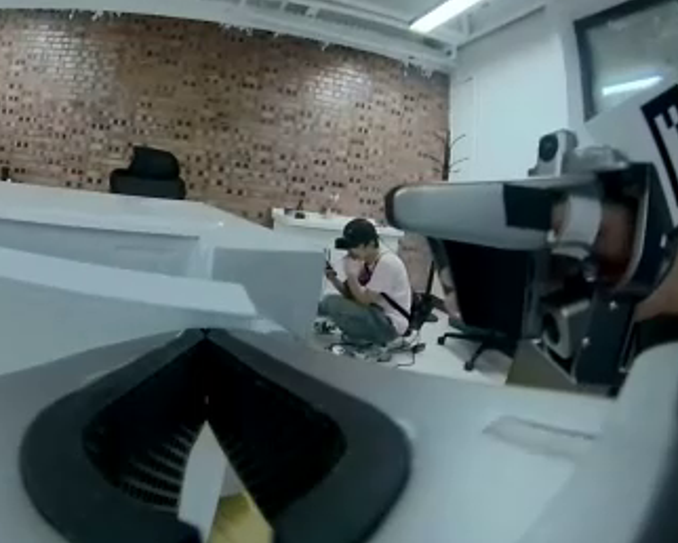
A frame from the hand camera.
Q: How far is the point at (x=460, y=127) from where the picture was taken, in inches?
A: Roughly 123.4 in.
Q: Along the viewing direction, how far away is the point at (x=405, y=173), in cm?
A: Around 318.4 cm.
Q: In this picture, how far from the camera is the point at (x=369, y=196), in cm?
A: It's 309.1 cm away.
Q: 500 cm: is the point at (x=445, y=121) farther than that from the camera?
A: No.
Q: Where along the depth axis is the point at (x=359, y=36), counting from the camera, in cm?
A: About 253.3 cm from the camera.
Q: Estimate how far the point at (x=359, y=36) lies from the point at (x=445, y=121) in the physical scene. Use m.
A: Straight line: 1.280 m.
